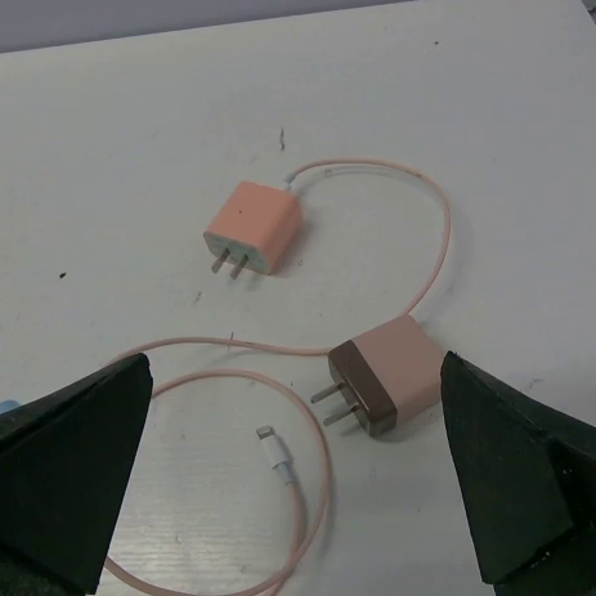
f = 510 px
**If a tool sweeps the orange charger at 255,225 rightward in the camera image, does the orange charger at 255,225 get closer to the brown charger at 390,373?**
Yes

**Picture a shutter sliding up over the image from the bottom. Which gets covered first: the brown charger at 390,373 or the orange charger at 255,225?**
The brown charger

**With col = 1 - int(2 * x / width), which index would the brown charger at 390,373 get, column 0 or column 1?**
Column 0

